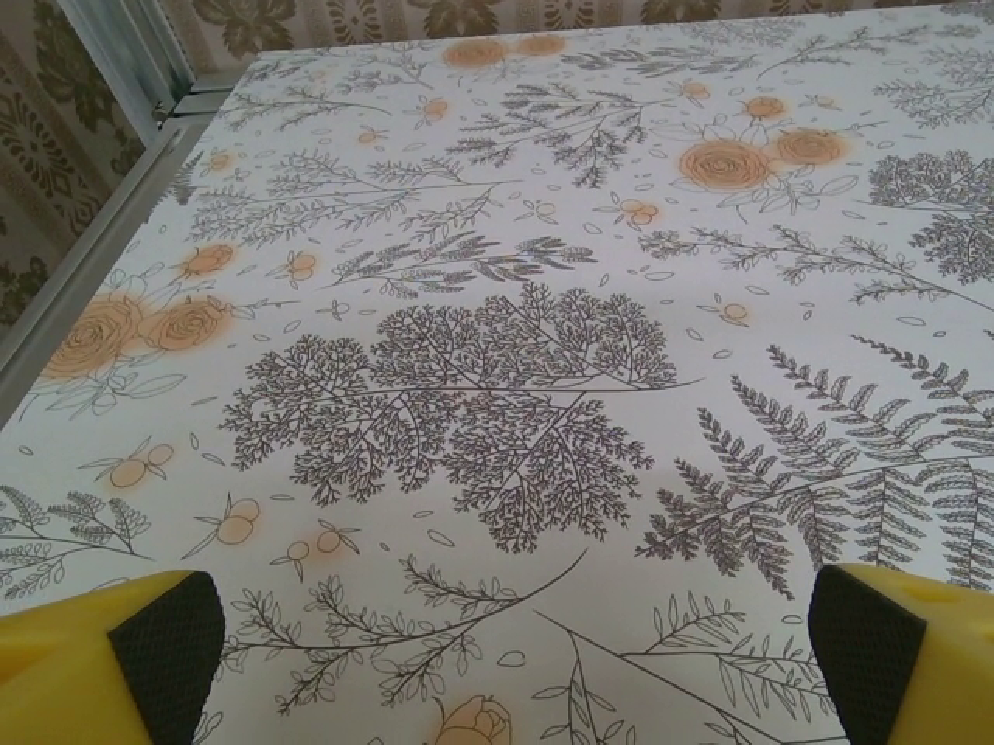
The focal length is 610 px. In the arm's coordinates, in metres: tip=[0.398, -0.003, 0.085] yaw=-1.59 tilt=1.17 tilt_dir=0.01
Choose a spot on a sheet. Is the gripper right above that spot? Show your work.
Sheet: at (513, 356)
Spot straight below the gripper: (537, 704)
Error right in the image ~ -0.003 m
Error up in the image ~ 0.112 m
Image right, in the arm's axes = (cos(yaw), sin(yaw)) = (cos(-1.59), sin(-1.59)) = (-0.019, -1.000)
Image up, in the arm's axes = (-sin(yaw), cos(yaw)) = (1.000, -0.019)
Move = error right * image right + error up * image up = -0.003 * (-0.019, -1.000) + 0.112 * (1.000, -0.019) = (0.112, 0.001) m
Target = tip + move = (0.398, -0.003) + (0.112, 0.001) = (0.510, -0.002) m
Distance to move = sqrt(0.112**2 + 0.001**2) = 0.112 m
Lined up (within 0.02 m)? 0.112 >= 0.02, so no
